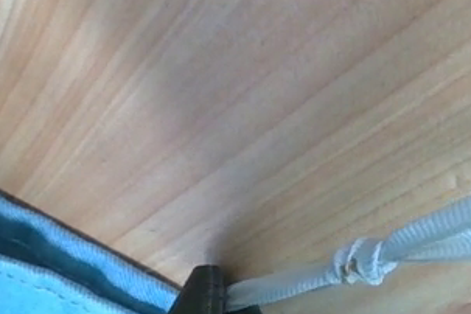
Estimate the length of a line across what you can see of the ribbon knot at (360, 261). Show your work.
Actual size ≈ 1.2 cm
Edge pixels: (333, 261), (394, 261)
Apparent size = 394 - 333 = 61 px
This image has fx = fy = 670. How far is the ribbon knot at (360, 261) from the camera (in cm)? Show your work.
Depth = focal length × actual size / apparent size = 670 × 1.2 / 61 = 13.2 cm
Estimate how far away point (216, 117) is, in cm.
12.6
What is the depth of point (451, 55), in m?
0.100
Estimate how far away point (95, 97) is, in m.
0.138
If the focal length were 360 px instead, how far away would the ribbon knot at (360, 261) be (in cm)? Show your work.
Depth = focal length × actual size / apparent size = 360 × 1.2 / 61 = 7.1 cm
